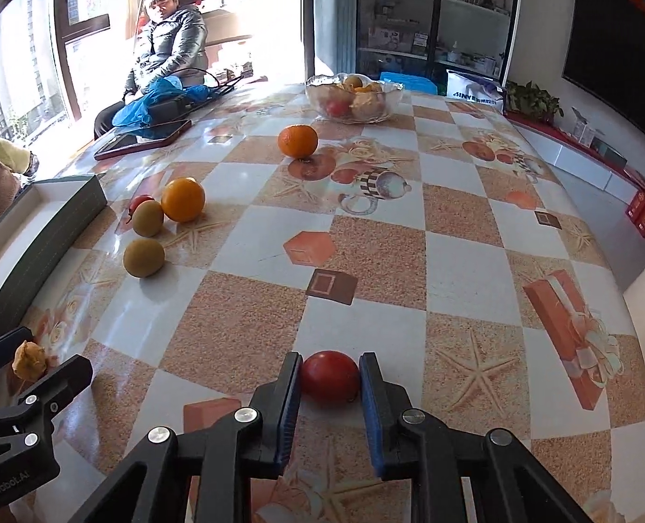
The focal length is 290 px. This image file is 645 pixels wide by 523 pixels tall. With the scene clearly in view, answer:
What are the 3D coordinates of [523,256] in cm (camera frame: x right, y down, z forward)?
(14.4, -0.7, 17.1)

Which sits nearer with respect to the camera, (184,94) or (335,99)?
(335,99)

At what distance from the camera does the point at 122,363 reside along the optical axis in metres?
0.121

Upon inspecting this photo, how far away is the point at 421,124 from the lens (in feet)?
1.100

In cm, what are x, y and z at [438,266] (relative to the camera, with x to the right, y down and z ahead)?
(7.0, 0.2, 16.5)

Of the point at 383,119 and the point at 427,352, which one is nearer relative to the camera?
the point at 427,352

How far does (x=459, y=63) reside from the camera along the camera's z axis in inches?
50.80

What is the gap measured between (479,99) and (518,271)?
1551 mm

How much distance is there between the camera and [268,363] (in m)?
0.126

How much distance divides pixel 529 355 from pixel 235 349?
0.156 metres

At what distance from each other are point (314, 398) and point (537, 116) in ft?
7.209

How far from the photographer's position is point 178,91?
37.6 centimetres

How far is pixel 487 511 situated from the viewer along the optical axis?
0.040m

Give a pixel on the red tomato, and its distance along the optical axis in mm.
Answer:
(330, 375), 103 mm

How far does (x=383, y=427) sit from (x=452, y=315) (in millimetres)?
92

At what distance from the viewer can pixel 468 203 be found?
0.212 m

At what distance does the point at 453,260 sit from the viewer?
6.63 inches

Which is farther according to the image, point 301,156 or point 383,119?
point 383,119
